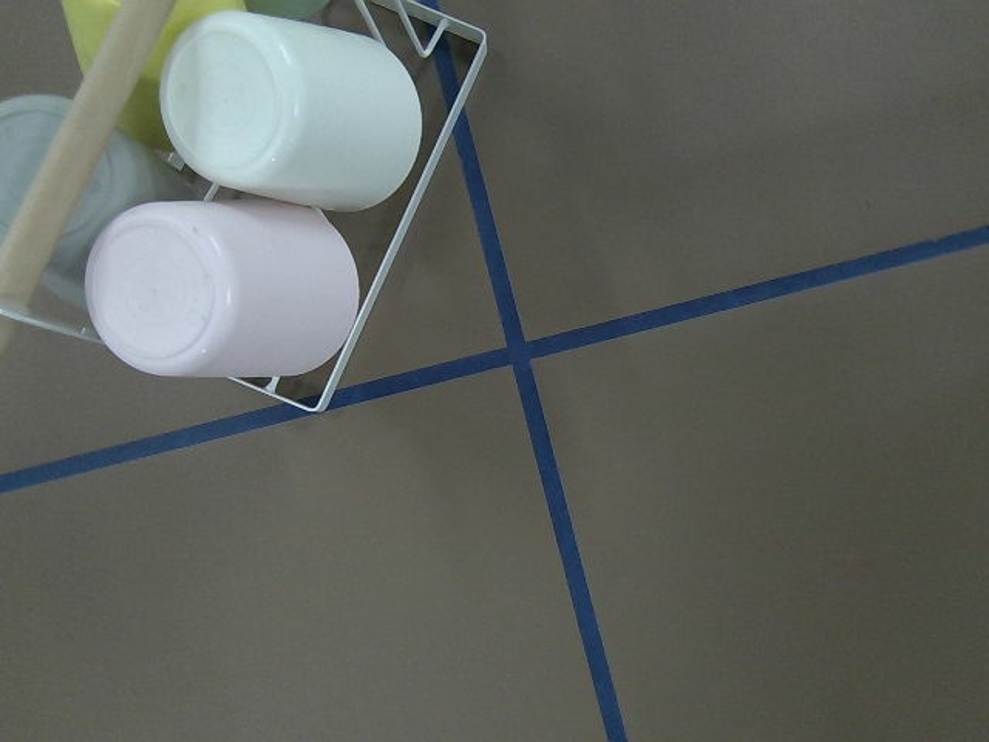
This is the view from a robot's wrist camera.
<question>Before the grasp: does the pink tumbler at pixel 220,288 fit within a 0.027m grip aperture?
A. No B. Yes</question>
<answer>A.</answer>
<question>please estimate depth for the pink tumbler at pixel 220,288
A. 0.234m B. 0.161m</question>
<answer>A.</answer>
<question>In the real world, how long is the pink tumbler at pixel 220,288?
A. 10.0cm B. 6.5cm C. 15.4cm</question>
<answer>A.</answer>
